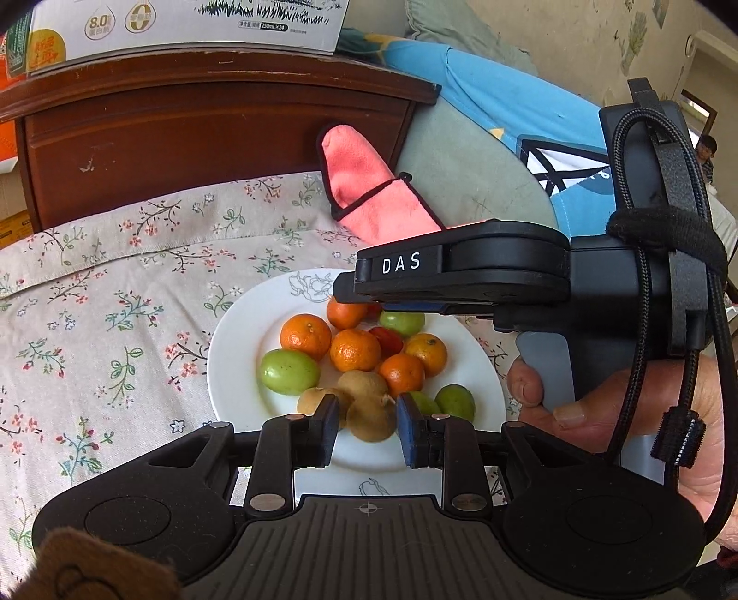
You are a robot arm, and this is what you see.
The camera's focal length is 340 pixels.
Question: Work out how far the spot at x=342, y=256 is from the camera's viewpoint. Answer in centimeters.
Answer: 34.6cm

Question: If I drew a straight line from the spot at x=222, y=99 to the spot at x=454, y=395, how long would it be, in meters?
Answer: 0.325m

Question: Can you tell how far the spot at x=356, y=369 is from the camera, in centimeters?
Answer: 21.6cm

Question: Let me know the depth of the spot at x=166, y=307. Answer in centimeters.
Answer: 23.2cm

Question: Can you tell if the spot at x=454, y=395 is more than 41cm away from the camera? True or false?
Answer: false

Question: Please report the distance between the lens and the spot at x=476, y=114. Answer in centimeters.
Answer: 34.5cm

